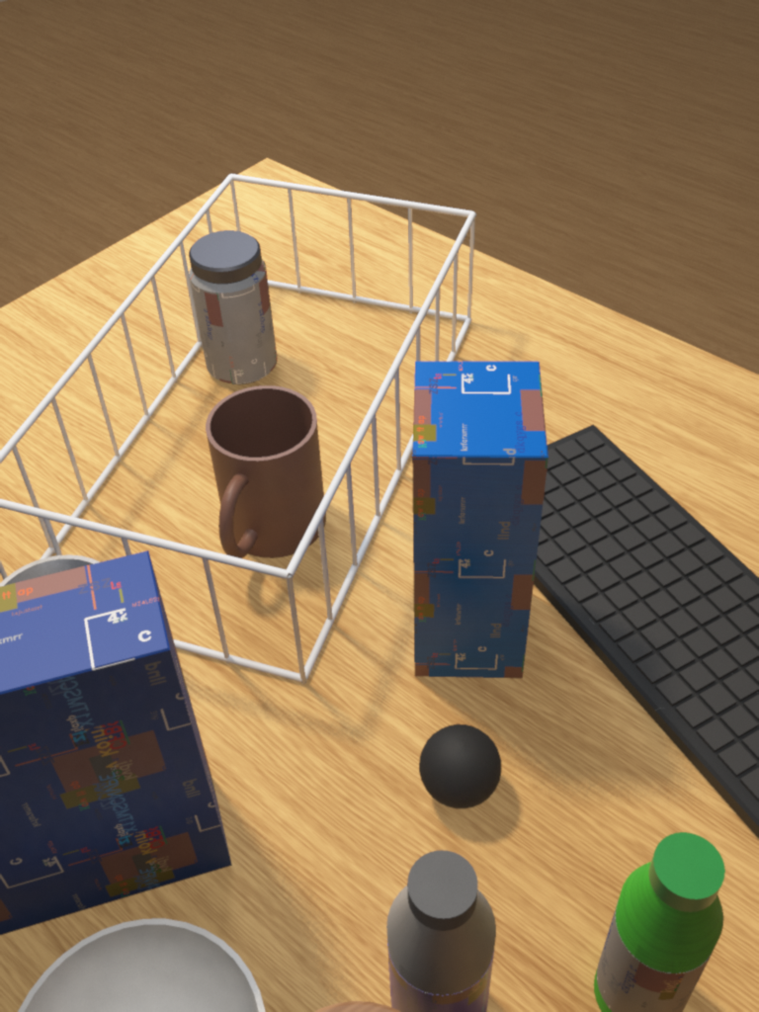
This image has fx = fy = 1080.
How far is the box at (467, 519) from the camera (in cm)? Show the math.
Actual size ~ 7.0 cm
Endpoints: (413, 519), (541, 519)
Apparent size = 541 - 413 = 128 px
Depth = focal length * actual size / apparent size = 1080 * 7.0 / 128 = 59.1 cm
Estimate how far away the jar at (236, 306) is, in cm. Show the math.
Actual size ~ 6.0 cm
Endpoints: (197, 313), (270, 301)
Apparent size = sqrt((270 - 197)**2 + (313 - 301)**2) = 74 px
Depth = focal length * actual size / apparent size = 1080 * 6.0 / 74 = 87.6 cm
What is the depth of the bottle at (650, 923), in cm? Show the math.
Actual size ~ 4.6 cm
Endpoints: (614, 912), (716, 944)
Apparent size = sqrt((716 - 614)**2 + (944 - 912)**2) = 107 px
Depth = focal length * actual size / apparent size = 1080 * 4.6 / 107 = 46.4 cm
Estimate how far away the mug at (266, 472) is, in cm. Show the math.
Actual size ~ 12.3 cm
Endpoints: (257, 386), (276, 557)
Apparent size = sqrt((276 - 257)**2 + (557 - 386)**2) = 172 px
Depth = focal length * actual size / apparent size = 1080 * 12.3 / 172 = 77.2 cm
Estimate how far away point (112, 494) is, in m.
0.834
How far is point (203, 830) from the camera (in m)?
0.587
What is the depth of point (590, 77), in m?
3.114
